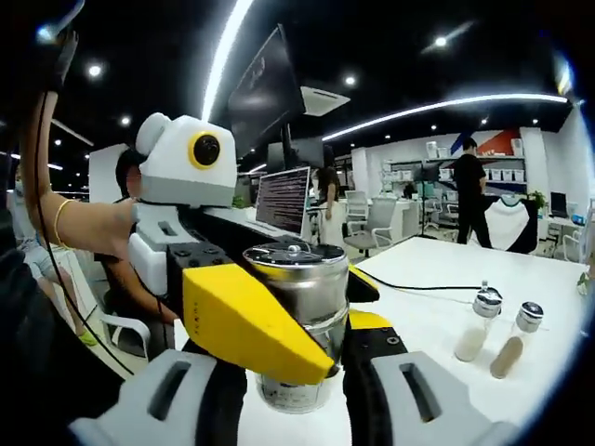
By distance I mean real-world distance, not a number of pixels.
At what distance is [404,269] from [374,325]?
63.5cm

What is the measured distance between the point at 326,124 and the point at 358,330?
16.876ft

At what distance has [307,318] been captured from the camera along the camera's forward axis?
65 millimetres

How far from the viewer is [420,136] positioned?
4.321 meters

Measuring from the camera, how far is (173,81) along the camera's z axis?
1.854 meters

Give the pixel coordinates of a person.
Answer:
[474,186]

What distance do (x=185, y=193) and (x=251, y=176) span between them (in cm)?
553.0

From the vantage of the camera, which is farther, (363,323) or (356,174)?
(356,174)

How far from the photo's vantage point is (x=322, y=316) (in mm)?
66

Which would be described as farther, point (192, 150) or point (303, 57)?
point (303, 57)

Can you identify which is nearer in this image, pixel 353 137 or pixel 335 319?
pixel 335 319

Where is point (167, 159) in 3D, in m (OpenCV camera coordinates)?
(-0.082, -0.041, 0.102)

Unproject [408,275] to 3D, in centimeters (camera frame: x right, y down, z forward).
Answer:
(37.6, 17.5, 55.2)

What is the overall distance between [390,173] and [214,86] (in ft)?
16.640

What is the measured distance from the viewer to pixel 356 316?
3.51 inches

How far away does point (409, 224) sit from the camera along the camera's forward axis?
11.468 ft

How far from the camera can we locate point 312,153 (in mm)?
1912

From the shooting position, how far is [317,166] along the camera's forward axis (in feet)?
6.319
